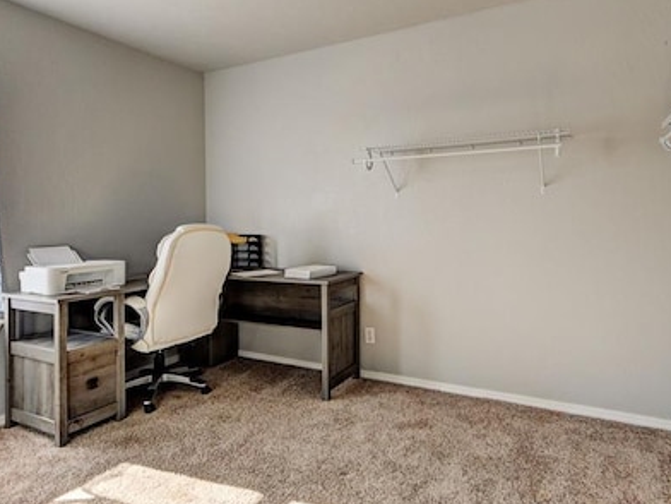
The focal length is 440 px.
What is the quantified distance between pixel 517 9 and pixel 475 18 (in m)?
0.26

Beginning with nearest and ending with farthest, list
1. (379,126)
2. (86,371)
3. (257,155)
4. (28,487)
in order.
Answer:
(28,487) < (86,371) < (379,126) < (257,155)

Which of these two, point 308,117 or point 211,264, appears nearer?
point 211,264

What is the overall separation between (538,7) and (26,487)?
3564mm

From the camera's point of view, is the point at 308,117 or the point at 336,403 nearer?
the point at 336,403

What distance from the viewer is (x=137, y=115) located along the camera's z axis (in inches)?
134

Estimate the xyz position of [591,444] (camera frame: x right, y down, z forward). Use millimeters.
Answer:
(1289, 957, 2189)

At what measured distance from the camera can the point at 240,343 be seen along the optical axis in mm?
3888

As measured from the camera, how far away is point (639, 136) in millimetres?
2260

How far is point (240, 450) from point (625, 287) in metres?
2.22

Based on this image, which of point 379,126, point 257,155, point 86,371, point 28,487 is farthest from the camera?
point 257,155

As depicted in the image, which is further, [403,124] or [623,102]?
[403,124]

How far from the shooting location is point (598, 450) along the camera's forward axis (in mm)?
2138

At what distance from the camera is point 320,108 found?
333 centimetres

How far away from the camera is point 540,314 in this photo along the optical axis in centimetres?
261

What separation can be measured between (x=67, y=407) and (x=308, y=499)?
143 cm

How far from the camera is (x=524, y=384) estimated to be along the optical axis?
2686 mm

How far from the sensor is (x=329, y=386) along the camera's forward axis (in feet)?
9.52

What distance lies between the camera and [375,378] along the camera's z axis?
10.6ft

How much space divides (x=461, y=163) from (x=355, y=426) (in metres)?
1.71

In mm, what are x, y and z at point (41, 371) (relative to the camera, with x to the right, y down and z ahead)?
(-1553, 625, 2539)

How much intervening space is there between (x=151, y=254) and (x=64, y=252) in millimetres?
776

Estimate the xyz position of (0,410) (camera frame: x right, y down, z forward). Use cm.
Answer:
(-188, 88, 272)
